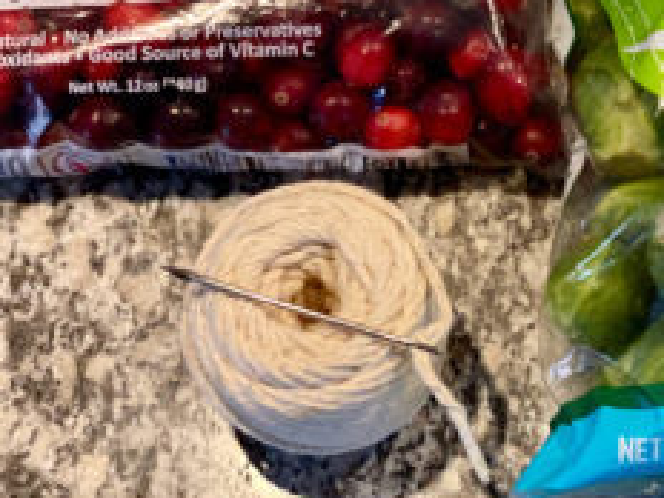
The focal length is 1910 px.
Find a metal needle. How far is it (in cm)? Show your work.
Location: (296, 307)
Endpoints: (164, 267), (439, 353)
Size in the image = √((439 − 164)² + (353 − 267)²) = 288 px
Physical size ≈ 7.9 cm
Distance from the camera = focal length × physical size ÷ size in the image = 1910 × 7.9 ÷ 288 = 52.4 cm
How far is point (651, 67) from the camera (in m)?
0.533
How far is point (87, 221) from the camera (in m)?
0.602
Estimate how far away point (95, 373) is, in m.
0.587
